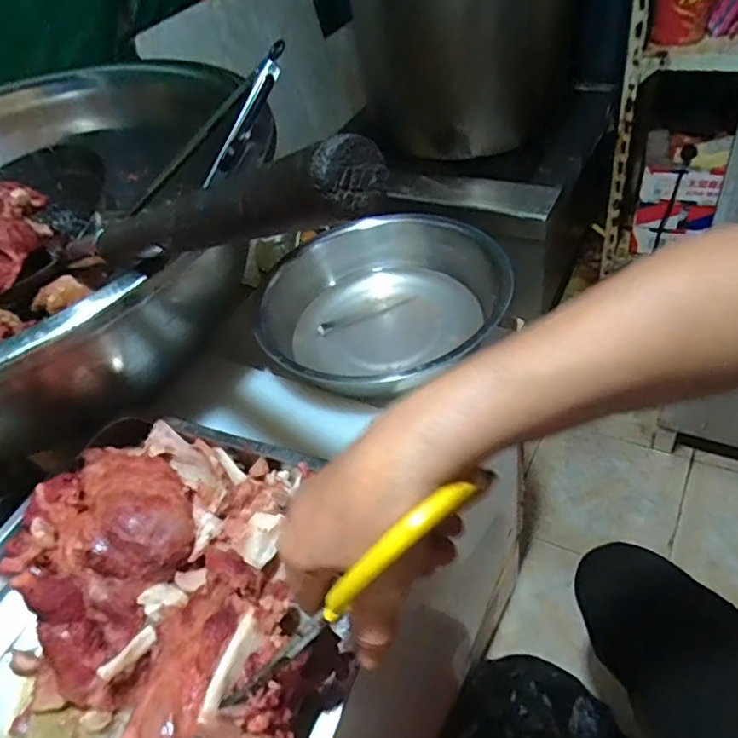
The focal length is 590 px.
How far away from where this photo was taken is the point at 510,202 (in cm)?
136.8

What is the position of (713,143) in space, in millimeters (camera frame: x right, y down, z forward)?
(951, -622, 1620)

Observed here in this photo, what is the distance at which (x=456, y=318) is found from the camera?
0.70 m

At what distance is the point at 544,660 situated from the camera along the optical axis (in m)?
1.04

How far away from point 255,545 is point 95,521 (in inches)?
5.23

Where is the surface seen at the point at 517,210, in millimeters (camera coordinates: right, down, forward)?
(341, -365, 1349)

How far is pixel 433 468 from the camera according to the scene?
0.808 feet

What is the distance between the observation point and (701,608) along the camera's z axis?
0.61 metres

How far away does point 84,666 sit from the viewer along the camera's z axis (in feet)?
1.41

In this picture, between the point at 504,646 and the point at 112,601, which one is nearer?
the point at 112,601

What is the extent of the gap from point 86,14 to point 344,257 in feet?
2.99

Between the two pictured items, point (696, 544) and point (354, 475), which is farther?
point (696, 544)

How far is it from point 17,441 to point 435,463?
55.7 centimetres

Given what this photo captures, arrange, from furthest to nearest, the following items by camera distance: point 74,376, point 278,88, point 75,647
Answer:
point 278,88 → point 74,376 → point 75,647

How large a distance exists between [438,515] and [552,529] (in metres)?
1.06

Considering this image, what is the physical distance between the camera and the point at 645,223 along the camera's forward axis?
1686 mm

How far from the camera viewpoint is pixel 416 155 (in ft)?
4.78

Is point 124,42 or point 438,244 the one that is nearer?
point 438,244

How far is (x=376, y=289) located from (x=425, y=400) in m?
0.50

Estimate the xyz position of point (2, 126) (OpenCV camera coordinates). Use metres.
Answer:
(-0.472, -0.313, 0.758)

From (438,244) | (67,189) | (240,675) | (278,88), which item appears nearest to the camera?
(240,675)

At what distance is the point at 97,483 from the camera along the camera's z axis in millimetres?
512

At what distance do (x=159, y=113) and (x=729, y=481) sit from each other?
1.30 m
